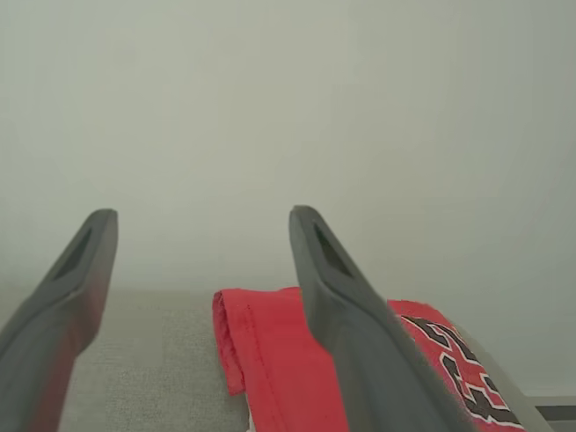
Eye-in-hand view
Let me know how far beyond the point at x=375, y=317 the point at x=228, y=218 sits along the viewing direction. Spell it out. Answer: Forty-eight centimetres
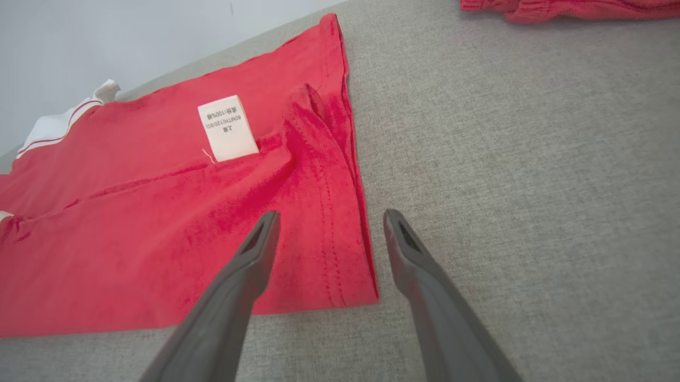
Let me know how far beyond the point at x=354, y=244 the point at x=168, y=164 sits along the viewing direction. Spell it out. Answer: Eight centimetres
